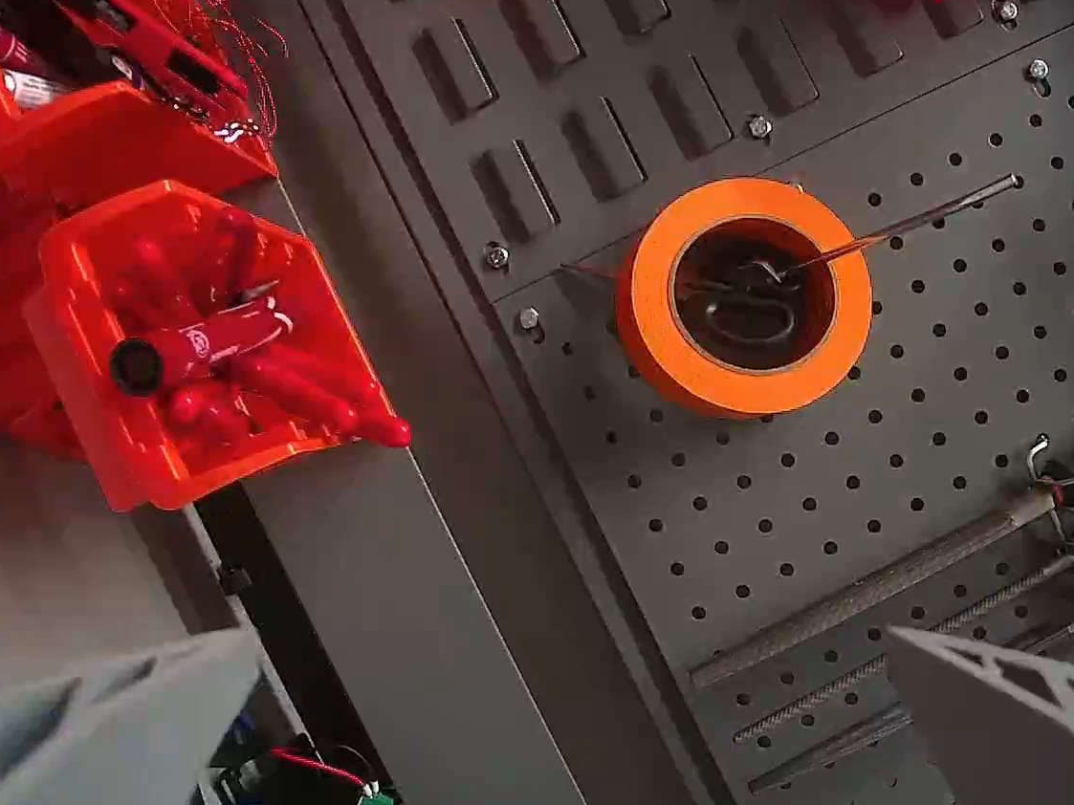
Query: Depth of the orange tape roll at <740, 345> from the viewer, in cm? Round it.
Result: 44
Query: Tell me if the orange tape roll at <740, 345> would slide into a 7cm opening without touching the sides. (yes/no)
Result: No
